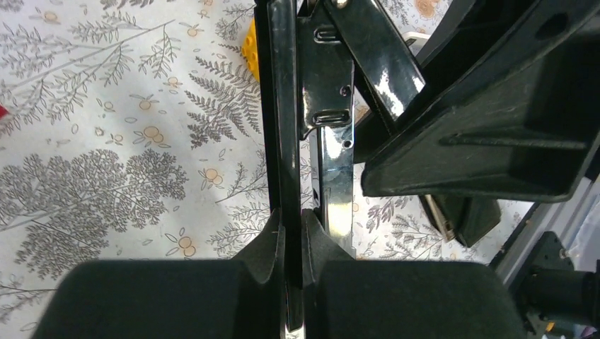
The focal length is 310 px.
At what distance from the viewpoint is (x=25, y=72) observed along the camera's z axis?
0.224 meters

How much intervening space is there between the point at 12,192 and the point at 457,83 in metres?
0.275

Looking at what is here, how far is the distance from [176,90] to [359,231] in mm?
223

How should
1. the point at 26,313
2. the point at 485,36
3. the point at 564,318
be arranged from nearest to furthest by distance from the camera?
the point at 485,36
the point at 26,313
the point at 564,318

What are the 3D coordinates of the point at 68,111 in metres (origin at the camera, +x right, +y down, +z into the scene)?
(-0.178, -0.047, 0.230)

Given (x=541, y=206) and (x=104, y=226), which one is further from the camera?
(x=541, y=206)

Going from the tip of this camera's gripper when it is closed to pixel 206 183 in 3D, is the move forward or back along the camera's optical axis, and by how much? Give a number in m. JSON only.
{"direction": "forward", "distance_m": 0.113}

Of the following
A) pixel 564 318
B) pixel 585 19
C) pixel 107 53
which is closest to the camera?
pixel 585 19

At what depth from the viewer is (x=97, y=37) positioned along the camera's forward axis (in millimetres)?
251

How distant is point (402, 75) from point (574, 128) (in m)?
0.064

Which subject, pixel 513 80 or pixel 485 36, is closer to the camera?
pixel 513 80

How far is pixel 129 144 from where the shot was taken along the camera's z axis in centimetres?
24.3

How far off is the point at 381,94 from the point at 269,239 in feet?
0.210

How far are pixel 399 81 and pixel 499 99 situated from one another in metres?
0.035

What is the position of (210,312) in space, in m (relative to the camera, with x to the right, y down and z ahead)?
(-0.009, 0.014, 0.031)

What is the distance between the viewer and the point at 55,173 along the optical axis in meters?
0.218

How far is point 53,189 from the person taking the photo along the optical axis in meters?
0.215

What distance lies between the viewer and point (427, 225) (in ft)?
1.179

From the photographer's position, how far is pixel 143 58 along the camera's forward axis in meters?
0.263

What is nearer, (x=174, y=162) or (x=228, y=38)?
(x=174, y=162)

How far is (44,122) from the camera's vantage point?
222mm

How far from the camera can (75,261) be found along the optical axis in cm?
21.1

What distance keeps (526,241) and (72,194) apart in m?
0.533

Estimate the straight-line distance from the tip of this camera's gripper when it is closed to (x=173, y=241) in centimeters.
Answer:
13.9

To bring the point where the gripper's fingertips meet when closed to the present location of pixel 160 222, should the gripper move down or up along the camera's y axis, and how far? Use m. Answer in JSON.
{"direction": "down", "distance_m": 0.020}

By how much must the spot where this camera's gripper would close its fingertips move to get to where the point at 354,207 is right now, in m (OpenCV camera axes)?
(0.058, 0.018, 0.171)

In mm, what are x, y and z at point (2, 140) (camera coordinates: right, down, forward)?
(-208, -22, 209)
